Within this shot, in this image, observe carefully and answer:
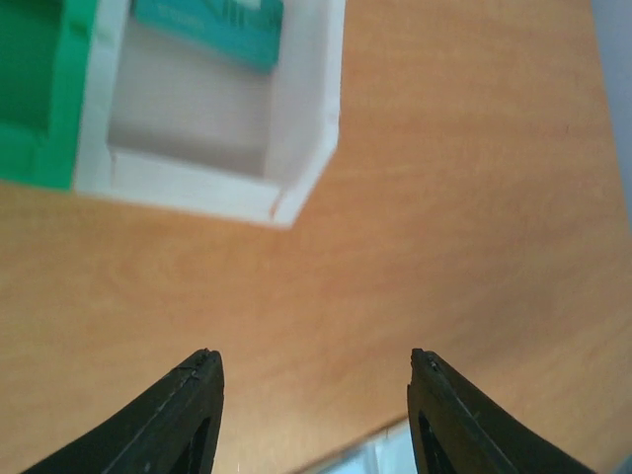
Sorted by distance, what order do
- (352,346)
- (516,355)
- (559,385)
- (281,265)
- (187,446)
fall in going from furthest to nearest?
(559,385), (516,355), (352,346), (281,265), (187,446)

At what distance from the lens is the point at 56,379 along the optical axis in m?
0.201

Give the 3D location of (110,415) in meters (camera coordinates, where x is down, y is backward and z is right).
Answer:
(0.100, -0.212, -0.112)

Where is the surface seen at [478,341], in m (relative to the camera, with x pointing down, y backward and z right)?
(0.102, -0.367, 0.158)

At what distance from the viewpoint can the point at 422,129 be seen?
356 mm

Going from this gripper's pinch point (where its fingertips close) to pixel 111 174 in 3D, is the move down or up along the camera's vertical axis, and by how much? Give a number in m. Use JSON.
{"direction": "up", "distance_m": 0.063}

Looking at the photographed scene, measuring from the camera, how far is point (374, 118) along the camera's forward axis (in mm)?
328

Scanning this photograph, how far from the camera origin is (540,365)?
0.415 meters

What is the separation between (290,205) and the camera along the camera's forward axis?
23.4 cm

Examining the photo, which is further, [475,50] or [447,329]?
[475,50]

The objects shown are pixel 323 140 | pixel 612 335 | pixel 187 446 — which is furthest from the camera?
pixel 612 335

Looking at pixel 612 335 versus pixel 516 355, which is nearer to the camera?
pixel 516 355

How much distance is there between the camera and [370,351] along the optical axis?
0.997 feet

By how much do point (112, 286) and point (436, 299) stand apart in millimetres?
260

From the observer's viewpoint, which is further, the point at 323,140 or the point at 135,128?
the point at 135,128

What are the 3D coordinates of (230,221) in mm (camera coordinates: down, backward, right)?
(-8, -257, -55)

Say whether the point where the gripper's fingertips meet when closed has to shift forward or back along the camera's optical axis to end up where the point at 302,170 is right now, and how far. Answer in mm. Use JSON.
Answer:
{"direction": "forward", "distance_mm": 125}

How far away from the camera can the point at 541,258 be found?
43.3cm

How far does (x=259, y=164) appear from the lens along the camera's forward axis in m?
0.270

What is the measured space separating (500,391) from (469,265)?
0.425 ft

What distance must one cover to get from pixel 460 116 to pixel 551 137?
0.542 feet

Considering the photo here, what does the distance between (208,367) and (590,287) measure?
1.780ft

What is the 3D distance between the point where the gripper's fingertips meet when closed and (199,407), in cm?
2.8

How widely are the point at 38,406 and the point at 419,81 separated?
0.371 meters

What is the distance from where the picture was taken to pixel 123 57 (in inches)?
9.05

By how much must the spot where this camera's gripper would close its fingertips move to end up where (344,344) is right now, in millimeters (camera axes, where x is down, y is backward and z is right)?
(49, -197, 23)

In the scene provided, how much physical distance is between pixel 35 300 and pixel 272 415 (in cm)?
15.8
